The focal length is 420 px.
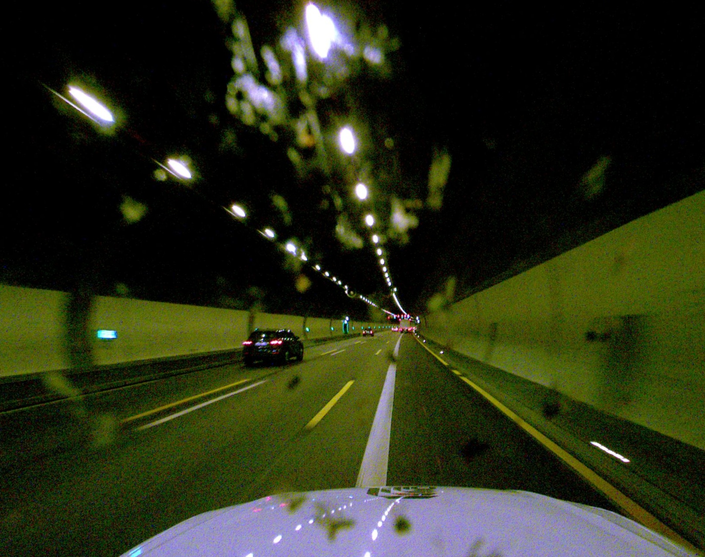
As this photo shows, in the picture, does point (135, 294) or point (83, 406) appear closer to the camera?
point (83, 406)

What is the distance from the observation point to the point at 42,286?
1647 cm

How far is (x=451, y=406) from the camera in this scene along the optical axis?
25.7 feet

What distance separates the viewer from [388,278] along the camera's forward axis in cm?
5338

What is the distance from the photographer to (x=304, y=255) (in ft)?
118

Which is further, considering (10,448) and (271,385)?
(271,385)

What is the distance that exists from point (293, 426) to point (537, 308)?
24.5 feet

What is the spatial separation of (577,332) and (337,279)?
45765 mm

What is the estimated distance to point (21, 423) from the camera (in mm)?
7619

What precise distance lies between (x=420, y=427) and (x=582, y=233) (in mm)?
4745

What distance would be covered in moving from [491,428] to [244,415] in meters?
4.32

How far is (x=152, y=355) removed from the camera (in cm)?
2285

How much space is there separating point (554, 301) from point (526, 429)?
15.2ft

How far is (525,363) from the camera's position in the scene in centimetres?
1129

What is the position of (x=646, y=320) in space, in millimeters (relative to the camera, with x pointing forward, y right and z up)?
(5874, 4419, -595)

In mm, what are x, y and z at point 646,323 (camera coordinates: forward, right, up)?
(5889, 4428, -649)

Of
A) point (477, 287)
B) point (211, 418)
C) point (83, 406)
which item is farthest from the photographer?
point (477, 287)

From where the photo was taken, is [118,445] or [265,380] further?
[265,380]

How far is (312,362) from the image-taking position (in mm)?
19684

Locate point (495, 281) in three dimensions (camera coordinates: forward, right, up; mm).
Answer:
(15006, 5271, -126)

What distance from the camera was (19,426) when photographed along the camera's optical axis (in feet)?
24.2

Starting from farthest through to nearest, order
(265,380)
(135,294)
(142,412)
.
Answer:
(135,294) → (265,380) → (142,412)

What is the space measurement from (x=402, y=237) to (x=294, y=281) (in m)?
19.3
